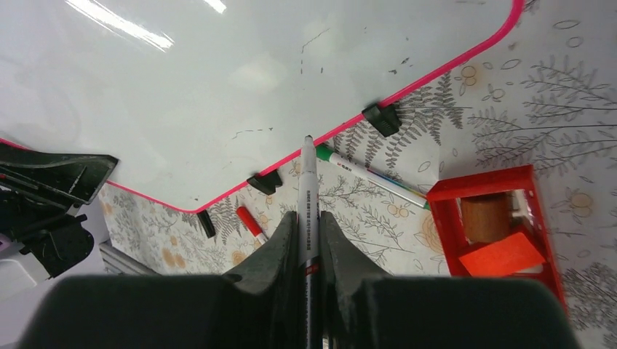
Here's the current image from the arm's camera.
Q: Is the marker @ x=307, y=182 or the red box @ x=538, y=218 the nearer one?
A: the marker
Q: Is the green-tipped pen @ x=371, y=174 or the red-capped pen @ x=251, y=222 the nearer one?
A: the green-tipped pen
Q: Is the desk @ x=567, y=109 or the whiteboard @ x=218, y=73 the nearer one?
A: the desk
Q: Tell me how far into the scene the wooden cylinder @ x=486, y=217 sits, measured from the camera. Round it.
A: ~21 centimetres
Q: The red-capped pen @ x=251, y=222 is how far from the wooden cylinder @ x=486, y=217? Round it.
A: ~27 centimetres
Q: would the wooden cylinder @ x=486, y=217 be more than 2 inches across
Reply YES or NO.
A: NO
